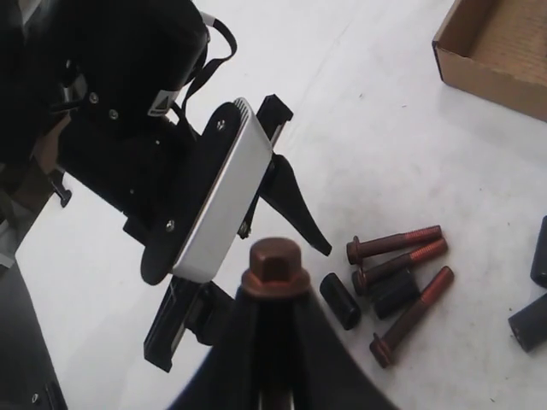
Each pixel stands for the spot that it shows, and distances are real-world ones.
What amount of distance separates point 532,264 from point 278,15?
1.351 ft

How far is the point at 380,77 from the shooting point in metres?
0.402

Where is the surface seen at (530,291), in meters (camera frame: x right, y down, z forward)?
(0.149, 0.065, 0.257)

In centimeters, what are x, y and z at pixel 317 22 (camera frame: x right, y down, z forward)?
(3.7, -18.9, 49.1)

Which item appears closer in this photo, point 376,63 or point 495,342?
point 495,342

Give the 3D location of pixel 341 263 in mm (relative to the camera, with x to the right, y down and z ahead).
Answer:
(44, 61, 328)

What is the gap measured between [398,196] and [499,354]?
128 millimetres

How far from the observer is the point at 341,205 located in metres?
0.354

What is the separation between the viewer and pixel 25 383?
16.38 inches

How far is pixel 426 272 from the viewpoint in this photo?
29.3 cm

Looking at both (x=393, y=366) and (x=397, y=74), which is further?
(x=397, y=74)

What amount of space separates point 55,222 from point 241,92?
302mm

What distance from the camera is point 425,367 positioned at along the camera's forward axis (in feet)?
0.867

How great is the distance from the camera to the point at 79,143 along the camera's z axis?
0.193 metres

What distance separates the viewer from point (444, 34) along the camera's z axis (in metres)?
0.326

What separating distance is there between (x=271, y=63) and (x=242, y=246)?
0.749ft

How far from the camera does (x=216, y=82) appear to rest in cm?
52.9

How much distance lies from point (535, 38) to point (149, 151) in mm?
303

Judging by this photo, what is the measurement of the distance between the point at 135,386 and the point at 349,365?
34.1cm

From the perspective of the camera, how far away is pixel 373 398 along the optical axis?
7.5cm
